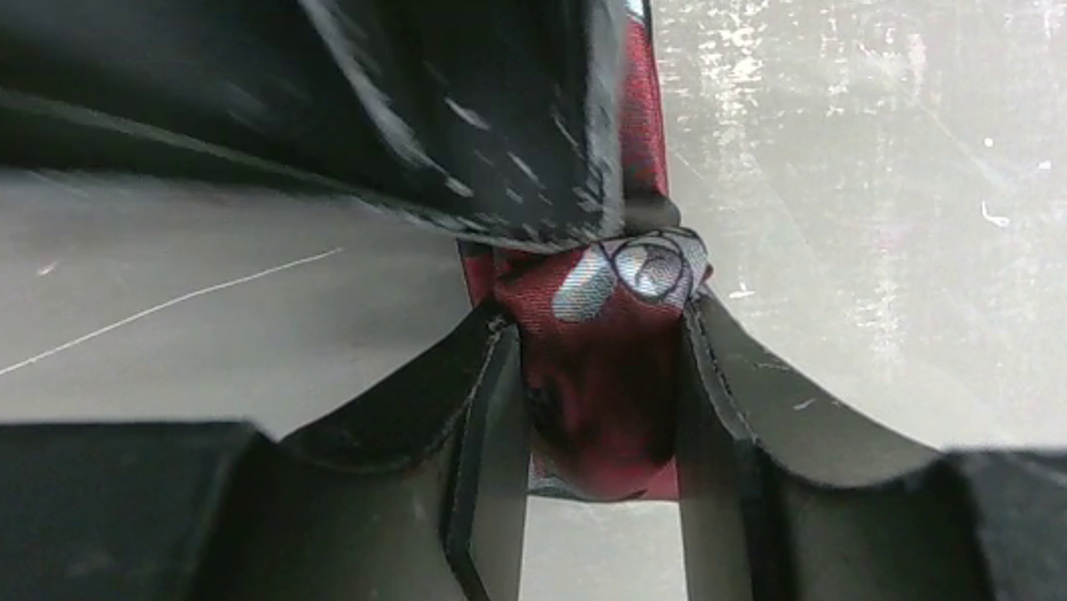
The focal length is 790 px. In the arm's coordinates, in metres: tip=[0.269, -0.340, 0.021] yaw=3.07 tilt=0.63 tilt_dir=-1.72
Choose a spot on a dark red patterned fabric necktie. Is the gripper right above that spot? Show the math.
Dark red patterned fabric necktie: at (597, 308)
Going straight down, the gripper lands at: (602, 291)
Offset right in the picture: about -0.003 m
Offset up in the picture: about 0.009 m (measured parallel to the ground, though from here the point appears below the landing spot)
Picture right, in the arm's axes = (cos(yaw), sin(yaw)) = (cos(3.07), sin(3.07)) = (-0.997, 0.072)
Picture up, in the arm's axes = (-sin(yaw), cos(yaw)) = (-0.072, -0.997)
Move = offset right * picture right + offset up * picture up = -0.003 * (-0.997, 0.072) + 0.009 * (-0.072, -0.997) = (0.002, -0.009) m
Target = tip + move = (0.269, -0.340) + (0.002, -0.009) = (0.271, -0.349) m
Length of the move = sqrt(0.002^2 + (-0.009)^2) = 0.009 m
Lined up (within 0.02 m)? 0.009 < 0.02, so yes
